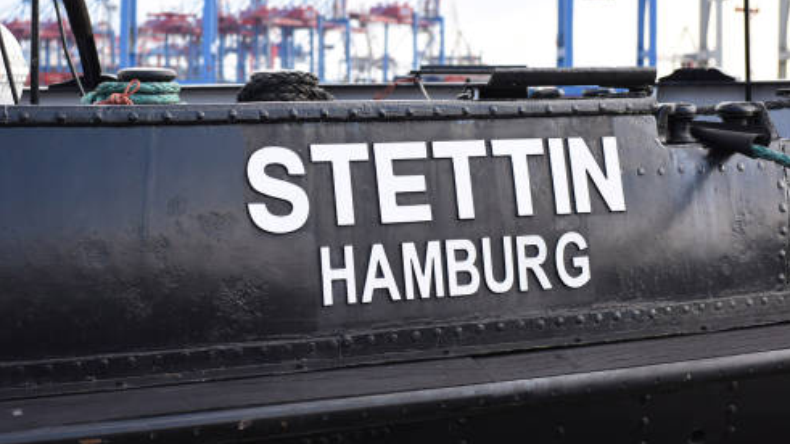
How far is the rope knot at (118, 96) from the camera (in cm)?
315.6
